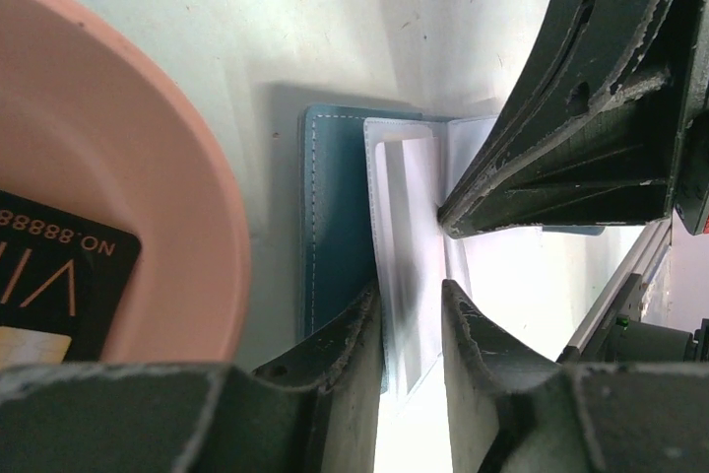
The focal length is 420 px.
Would tapping the pink oval tray at pixel (108, 148) from the right move it closer to the middle of the image? no
Which of left or right would make the claim 'the black VIP credit card at pixel (68, 256) isn't on the gripper's ___' a lie, judging by the camera view? left
